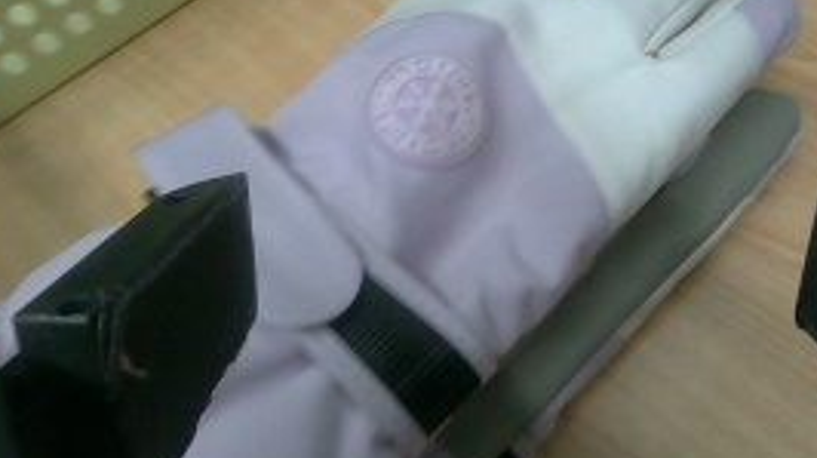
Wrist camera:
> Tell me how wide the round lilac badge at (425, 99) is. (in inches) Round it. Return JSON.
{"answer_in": 1}
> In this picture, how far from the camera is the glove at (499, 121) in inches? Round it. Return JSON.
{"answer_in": 6}
